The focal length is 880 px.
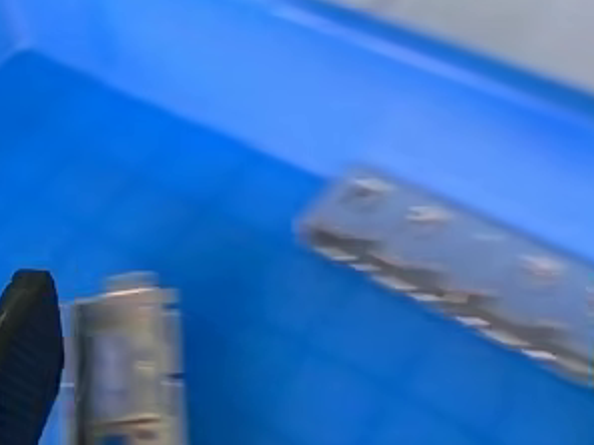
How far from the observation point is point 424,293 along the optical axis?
0.951ft

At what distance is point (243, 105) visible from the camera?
338 mm

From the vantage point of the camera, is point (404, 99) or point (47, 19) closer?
point (404, 99)

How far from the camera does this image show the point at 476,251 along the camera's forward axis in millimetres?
293

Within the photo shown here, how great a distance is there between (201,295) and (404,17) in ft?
0.642

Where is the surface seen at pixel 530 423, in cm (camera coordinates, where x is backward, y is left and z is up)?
(-26.4, -7.1, -6.1)

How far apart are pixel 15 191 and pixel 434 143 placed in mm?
164

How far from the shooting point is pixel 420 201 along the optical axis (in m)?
0.308

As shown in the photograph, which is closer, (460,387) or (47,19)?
(460,387)

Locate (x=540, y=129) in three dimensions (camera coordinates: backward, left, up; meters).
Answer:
(-0.264, -0.073, 0.028)

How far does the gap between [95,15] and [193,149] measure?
0.068 m

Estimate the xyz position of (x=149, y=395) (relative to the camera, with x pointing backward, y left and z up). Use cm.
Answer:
(-25.0, 4.3, -5.0)

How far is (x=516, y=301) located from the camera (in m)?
0.281

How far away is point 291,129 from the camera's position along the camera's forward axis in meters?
0.330

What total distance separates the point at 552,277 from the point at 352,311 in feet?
0.219

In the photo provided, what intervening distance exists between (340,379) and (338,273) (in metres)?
0.042

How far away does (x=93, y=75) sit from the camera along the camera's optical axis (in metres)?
0.381

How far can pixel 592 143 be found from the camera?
10.08 inches

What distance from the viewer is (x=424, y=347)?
11.18 inches

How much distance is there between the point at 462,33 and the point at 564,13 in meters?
0.051
